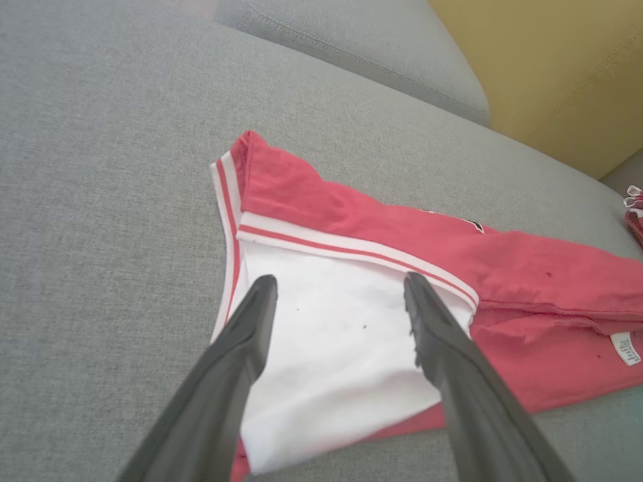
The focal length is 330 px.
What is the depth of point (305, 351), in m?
0.171
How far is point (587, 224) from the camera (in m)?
0.416
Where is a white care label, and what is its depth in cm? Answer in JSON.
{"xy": [623, 345], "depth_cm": 29.4}
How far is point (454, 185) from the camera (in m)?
0.324
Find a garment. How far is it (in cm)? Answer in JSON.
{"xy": [548, 295], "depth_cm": 25.6}
